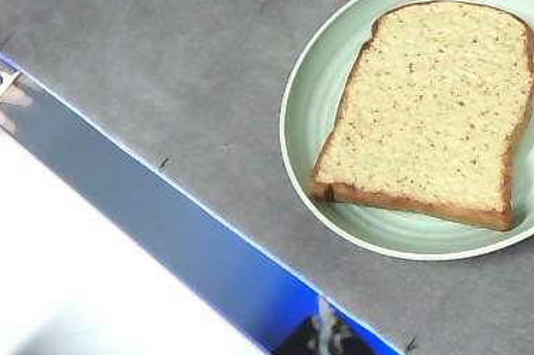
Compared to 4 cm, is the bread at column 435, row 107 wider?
yes
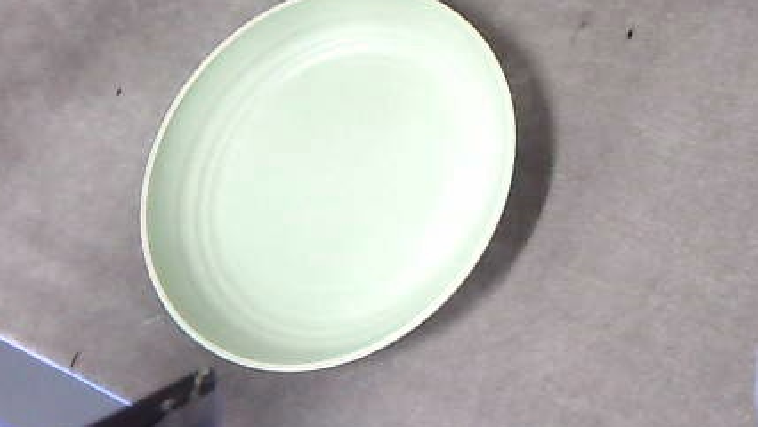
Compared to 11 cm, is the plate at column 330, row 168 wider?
yes
